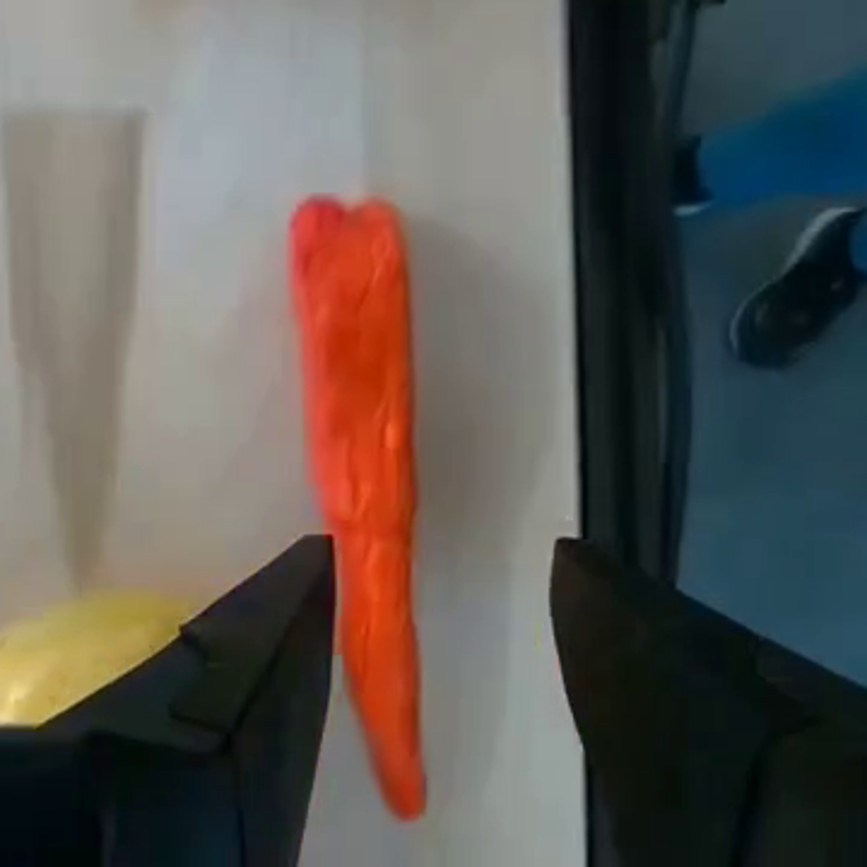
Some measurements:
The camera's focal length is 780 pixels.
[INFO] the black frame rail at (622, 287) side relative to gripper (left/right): Right
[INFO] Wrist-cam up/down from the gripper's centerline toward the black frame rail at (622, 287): Up
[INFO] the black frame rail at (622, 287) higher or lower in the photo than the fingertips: Higher
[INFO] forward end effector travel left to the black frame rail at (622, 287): 96 mm
